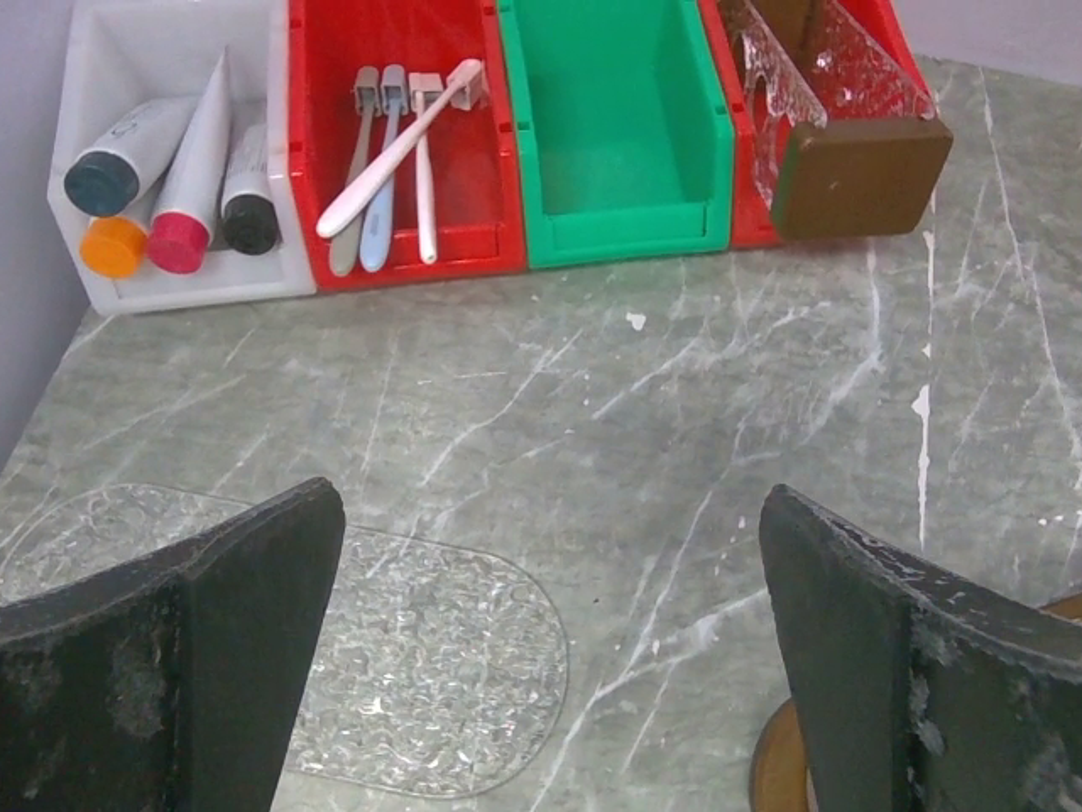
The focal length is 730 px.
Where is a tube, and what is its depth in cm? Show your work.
Position in the image: (119, 168)
Opposite edges: (112, 125), (158, 177)
Size in pixels = √((158 − 112)² + (177 − 125)²) = 69 px
Physical size ≈ 3.5 cm
Distance from the camera = focal length × physical size ÷ size in pixels = 730 × 3.5 ÷ 69 = 37.0 cm
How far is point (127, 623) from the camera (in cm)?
7.9
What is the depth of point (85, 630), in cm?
7.4
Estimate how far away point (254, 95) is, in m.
0.455
